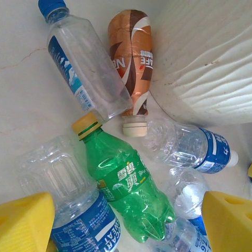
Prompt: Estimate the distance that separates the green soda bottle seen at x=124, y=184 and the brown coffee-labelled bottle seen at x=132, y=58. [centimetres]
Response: Looks like 15.2 centimeters.

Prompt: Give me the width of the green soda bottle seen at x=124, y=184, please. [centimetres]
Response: Best guess: 5.4 centimeters.

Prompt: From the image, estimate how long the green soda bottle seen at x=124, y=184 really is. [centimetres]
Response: Maybe 16.4 centimeters.

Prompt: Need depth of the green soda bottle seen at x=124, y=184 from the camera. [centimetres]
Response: 21.9 centimeters or so.

